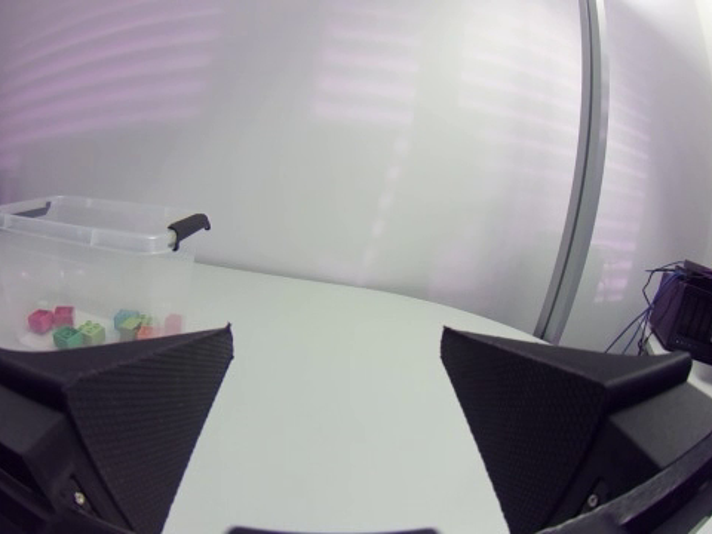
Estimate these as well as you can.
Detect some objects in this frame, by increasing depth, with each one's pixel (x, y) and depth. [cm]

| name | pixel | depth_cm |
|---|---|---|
| red toy block | [63, 316] | 28.4 |
| green toy block | [128, 328] | 28.8 |
| green toy block | [67, 337] | 29.1 |
| green toy block | [91, 333] | 29.3 |

